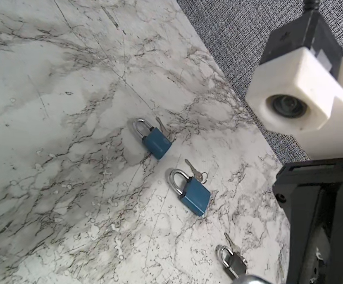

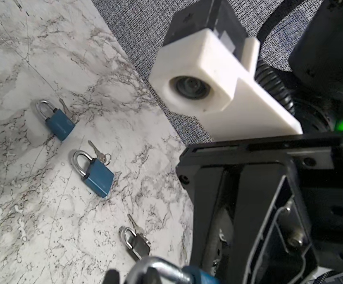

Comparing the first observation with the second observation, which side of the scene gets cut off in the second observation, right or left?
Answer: left
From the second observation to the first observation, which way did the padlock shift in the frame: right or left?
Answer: right
